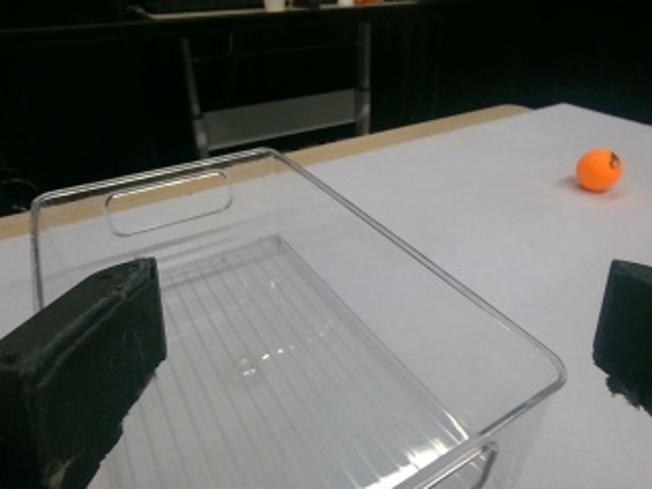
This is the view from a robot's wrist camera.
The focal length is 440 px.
Pixel (135, 153) lies at roughly 1.378 metres from the camera.
In camera coordinates, pixel (457, 90) has a depth of 1.422 metres.
How much farther pixel (457, 119) is than pixel (284, 430) from the camera: 0.491 metres.
